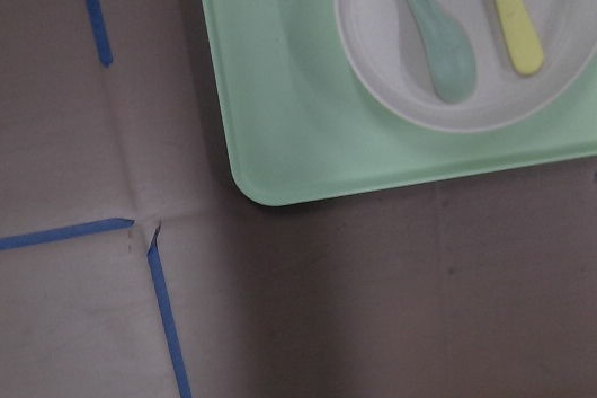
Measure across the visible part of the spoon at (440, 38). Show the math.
Real size ≈ 3.2 cm
Opposite edges: (424, 44), (464, 30)
Size in pixels = √((464 − 424)² + (44 − 30)²) = 42 px
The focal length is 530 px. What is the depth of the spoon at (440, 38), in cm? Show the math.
Distance = focal length × real size ÷ size in pixels = 530 × 3.2 ÷ 42 = 40.4 cm
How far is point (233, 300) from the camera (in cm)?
45.5
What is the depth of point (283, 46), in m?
0.399
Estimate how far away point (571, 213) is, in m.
0.440
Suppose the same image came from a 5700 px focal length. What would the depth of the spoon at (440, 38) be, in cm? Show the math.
Distance = focal length × real size ÷ size in pixels = 5700 × 3.2 ÷ 42 = 434.3 cm
